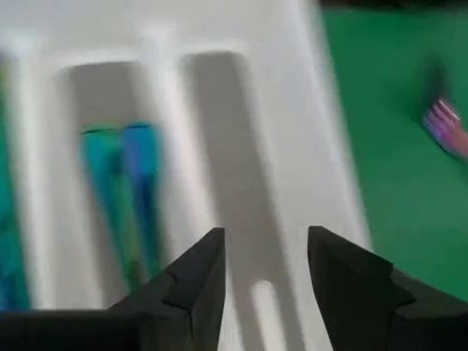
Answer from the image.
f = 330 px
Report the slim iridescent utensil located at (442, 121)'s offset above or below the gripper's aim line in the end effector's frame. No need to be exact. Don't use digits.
two centimetres up

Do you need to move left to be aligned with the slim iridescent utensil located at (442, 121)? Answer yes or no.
no

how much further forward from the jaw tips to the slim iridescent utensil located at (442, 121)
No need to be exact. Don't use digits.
twelve centimetres

